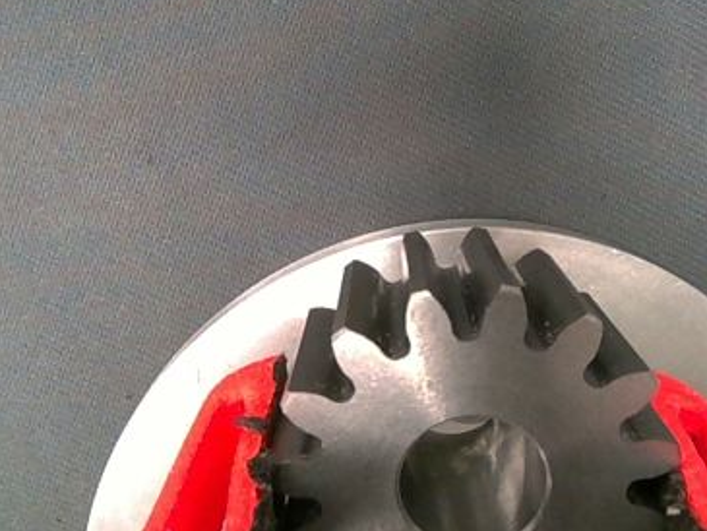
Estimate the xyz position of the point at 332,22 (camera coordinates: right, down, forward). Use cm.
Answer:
(-0.4, -4.1, 12.6)

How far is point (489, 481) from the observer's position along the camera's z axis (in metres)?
0.08

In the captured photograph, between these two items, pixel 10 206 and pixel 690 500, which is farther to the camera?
pixel 10 206

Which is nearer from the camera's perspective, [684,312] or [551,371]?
[551,371]

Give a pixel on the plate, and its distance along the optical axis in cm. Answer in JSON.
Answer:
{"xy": [706, 340], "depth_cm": 13.7}

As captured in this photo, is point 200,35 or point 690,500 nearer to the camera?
point 690,500

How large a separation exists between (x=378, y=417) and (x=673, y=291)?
8.0 cm

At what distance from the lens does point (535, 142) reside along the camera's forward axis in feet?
0.43

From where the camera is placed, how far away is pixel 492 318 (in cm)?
7.4

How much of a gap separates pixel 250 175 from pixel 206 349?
0.102 ft

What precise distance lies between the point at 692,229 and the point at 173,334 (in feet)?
0.32

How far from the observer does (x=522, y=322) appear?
2.94 inches

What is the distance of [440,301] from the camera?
7.7 cm

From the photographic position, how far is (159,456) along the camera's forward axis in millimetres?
138

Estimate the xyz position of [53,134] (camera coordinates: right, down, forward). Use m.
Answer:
(-0.051, -0.022, 0.129)

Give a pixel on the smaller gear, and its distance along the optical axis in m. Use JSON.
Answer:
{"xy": [465, 475], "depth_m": 0.085}

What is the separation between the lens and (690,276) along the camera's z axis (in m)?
0.14

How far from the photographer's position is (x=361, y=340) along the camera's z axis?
0.08m

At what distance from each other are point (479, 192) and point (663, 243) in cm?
3.6
